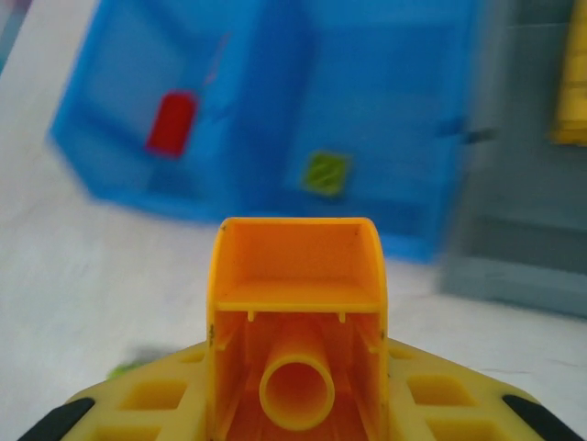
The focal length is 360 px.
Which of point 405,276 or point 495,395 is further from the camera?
point 405,276

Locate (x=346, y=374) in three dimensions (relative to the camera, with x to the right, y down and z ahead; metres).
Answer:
(0.013, 0.036, 0.084)

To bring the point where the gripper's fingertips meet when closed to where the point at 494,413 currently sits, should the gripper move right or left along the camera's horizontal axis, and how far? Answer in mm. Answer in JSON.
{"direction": "right", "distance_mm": 31}

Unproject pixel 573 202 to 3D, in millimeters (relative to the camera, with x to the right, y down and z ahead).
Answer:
(205, -14, 257)

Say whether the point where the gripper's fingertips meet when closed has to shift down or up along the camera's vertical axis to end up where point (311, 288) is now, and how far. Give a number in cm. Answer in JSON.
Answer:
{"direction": "up", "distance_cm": 2.1}

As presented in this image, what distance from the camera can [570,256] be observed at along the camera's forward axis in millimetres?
250

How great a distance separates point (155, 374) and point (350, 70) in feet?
1.085

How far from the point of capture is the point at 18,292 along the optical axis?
0.410 meters

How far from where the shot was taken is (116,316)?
0.361 meters

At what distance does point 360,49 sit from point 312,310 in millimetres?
337

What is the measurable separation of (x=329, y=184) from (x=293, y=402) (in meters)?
0.240

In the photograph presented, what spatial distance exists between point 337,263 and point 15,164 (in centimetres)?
53.6

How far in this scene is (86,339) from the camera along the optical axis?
36.5 centimetres

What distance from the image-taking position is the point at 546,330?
24.7cm

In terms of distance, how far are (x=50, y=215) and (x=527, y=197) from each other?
0.486m

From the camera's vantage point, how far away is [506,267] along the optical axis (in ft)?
0.687

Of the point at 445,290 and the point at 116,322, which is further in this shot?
the point at 116,322

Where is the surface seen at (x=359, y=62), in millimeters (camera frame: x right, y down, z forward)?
(67, -149, 338)

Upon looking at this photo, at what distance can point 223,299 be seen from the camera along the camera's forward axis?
6.7 cm

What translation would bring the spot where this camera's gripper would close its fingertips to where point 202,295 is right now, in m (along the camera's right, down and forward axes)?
(-0.083, 0.033, 0.243)

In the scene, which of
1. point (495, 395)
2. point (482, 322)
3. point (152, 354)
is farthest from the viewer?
point (152, 354)

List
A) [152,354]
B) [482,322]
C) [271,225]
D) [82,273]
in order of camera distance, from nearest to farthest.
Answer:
[271,225] → [482,322] → [152,354] → [82,273]

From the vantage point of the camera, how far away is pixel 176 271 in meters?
0.351

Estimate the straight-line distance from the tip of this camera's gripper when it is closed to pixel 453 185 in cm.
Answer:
13.4

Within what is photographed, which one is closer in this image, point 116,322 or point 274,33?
point 274,33

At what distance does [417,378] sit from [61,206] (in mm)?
460

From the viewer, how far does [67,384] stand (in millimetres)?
359
